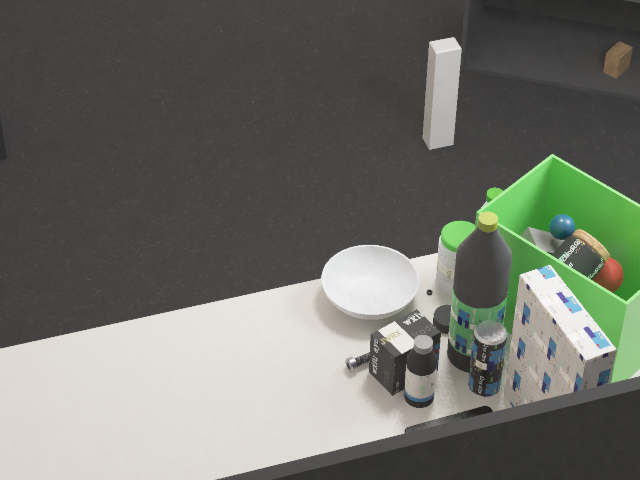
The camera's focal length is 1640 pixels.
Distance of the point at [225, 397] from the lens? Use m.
2.7 meters from the camera.
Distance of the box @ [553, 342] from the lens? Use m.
2.4 meters from the camera.
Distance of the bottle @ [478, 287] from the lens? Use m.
2.6 meters from the camera.
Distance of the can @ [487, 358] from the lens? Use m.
2.6 meters from the camera.
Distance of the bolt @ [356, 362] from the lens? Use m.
2.7 meters from the camera.
